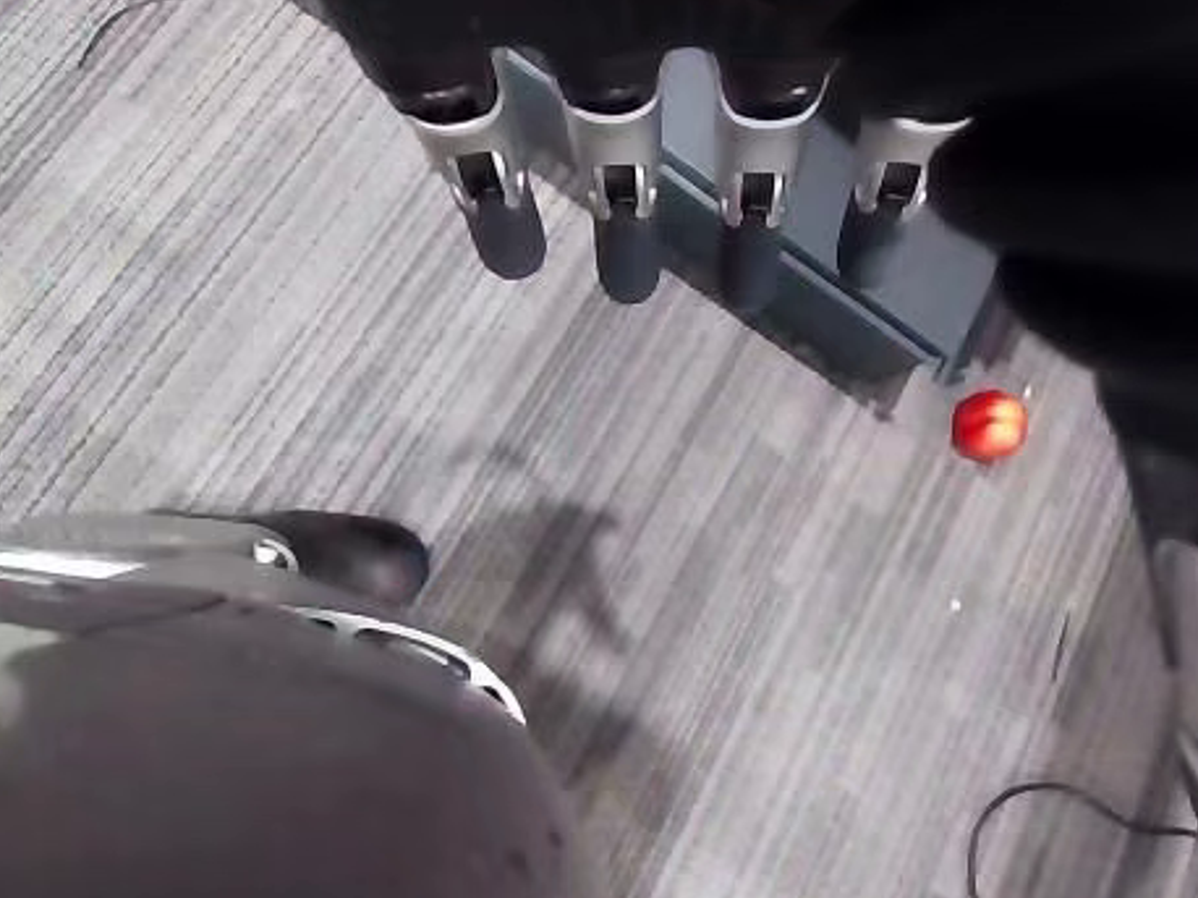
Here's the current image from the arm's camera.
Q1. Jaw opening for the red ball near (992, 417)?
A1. Close to 6.4 cm.

